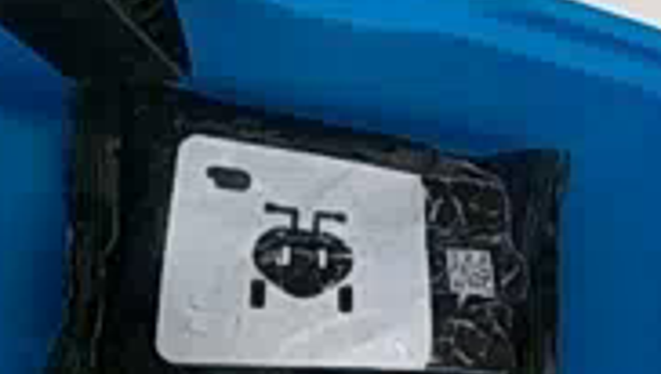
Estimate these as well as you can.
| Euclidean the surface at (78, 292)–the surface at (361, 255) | 6.8 centimeters. |
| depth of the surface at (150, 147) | 20.7 centimeters. |
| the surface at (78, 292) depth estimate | 20.2 centimeters. |
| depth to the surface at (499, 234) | 21.9 centimeters. |
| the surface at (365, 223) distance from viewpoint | 21.2 centimeters. |
